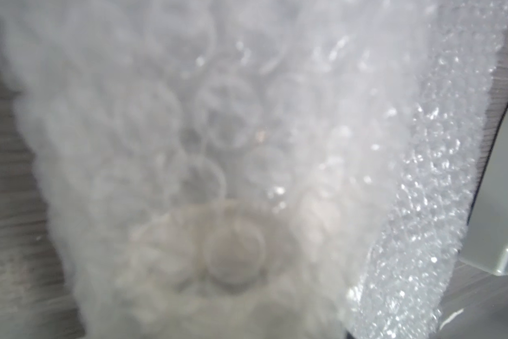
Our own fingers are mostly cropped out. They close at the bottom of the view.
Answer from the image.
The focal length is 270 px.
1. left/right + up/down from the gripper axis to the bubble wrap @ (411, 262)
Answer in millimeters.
The sideways and vertical offset from the gripper's axis to the bubble wrap @ (411, 262) is 113 mm to the right and 25 mm down.
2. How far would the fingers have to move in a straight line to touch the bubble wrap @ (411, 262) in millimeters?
The distance separating the bubble wrap @ (411, 262) from the fingertips is 131 mm.
